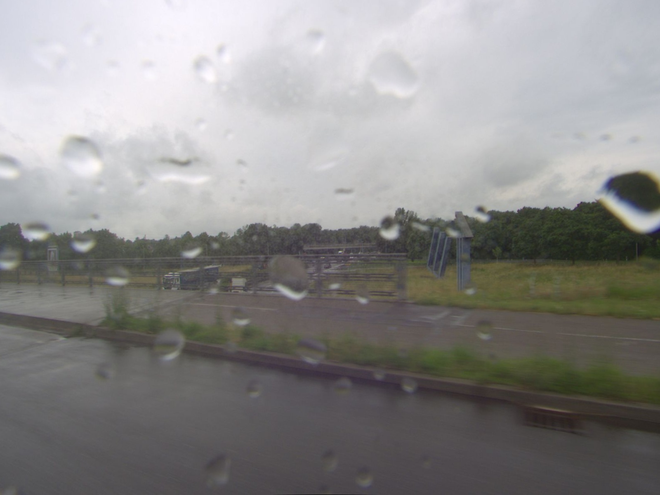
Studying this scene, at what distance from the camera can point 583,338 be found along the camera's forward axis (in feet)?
19.7

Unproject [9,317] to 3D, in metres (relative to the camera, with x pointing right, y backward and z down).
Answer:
(-7.76, -9.60, 1.62)

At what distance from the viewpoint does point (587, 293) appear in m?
10.1

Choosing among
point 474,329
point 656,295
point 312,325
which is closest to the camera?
point 474,329

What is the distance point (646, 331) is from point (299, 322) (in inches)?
217

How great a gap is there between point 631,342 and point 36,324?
36.5 ft

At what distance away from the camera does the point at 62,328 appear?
321 inches

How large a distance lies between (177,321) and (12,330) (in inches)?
154

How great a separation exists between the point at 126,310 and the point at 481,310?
6946mm

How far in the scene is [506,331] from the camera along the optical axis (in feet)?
21.2

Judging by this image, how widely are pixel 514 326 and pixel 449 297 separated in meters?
3.20

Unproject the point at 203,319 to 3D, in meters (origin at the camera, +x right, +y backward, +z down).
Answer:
(-2.21, -6.98, 1.21)

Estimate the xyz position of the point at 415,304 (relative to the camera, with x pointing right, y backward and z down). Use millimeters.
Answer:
(1863, -8875, 1196)

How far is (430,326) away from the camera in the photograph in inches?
272

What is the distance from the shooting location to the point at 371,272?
9702 millimetres

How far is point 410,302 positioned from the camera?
8.93m

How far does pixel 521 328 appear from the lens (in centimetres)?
675

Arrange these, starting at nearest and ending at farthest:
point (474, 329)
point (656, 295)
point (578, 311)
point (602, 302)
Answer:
1. point (474, 329)
2. point (578, 311)
3. point (602, 302)
4. point (656, 295)

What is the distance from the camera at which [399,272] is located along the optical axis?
367 inches

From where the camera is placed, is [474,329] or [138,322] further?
[138,322]

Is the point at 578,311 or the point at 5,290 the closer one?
the point at 578,311

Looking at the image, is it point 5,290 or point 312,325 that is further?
point 5,290

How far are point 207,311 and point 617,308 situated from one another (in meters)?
8.10
